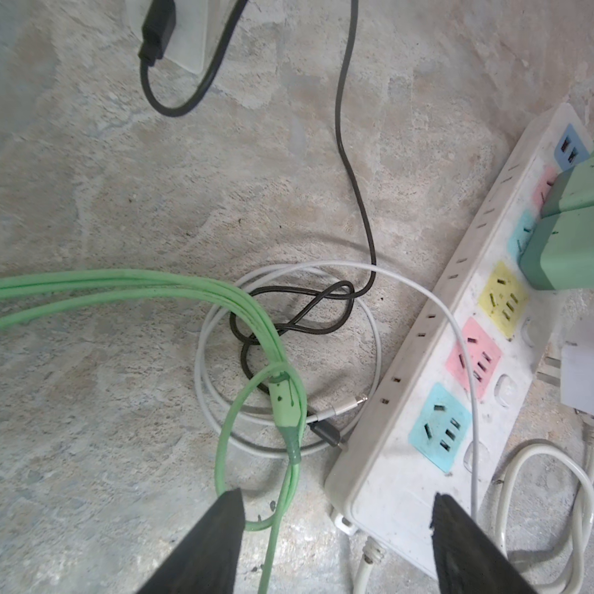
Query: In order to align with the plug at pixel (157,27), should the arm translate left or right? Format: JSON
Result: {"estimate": "left"}
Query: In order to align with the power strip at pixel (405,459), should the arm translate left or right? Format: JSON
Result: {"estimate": "right"}
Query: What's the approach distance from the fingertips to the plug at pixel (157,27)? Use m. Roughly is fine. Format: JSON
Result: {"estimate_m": 0.10}
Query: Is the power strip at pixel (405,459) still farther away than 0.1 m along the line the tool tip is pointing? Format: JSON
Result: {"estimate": false}
